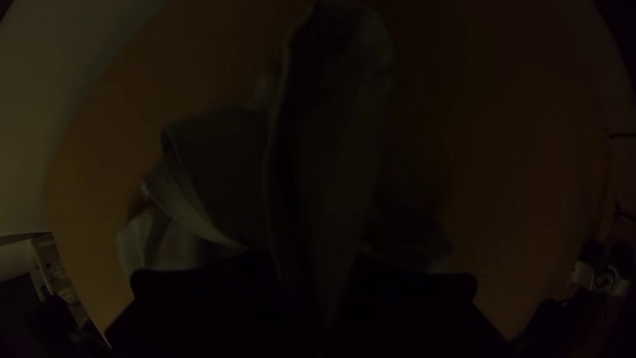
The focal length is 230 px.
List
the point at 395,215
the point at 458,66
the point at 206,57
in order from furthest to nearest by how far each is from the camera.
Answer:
1. the point at 206,57
2. the point at 458,66
3. the point at 395,215

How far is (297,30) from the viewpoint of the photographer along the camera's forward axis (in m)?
0.154

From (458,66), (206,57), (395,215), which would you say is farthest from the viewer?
(206,57)

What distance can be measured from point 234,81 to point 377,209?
0.553 feet

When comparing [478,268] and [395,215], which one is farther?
[478,268]

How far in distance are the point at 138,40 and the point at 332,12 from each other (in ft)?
0.885

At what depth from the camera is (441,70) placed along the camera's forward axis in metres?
0.170

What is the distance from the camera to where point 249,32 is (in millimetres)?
191

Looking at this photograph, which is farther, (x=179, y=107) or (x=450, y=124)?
(x=179, y=107)

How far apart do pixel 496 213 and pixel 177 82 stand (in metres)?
0.363

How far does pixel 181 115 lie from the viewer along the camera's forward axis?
204mm

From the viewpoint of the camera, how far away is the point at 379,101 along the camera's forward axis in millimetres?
154

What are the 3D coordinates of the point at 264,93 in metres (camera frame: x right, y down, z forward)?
(-0.029, -0.065, 0.158)

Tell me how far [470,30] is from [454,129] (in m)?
0.132

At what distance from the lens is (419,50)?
17.1 centimetres

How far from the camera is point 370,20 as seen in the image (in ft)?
0.501

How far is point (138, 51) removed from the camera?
211 mm

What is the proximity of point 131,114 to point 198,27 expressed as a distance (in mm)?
132

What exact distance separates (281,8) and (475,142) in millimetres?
233

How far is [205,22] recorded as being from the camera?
0.197 m

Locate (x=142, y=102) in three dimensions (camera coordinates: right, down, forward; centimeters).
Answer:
(-19.2, -9.4, 21.1)

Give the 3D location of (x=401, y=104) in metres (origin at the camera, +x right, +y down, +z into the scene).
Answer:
(0.082, -0.065, 0.173)

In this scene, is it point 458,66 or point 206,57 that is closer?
point 458,66
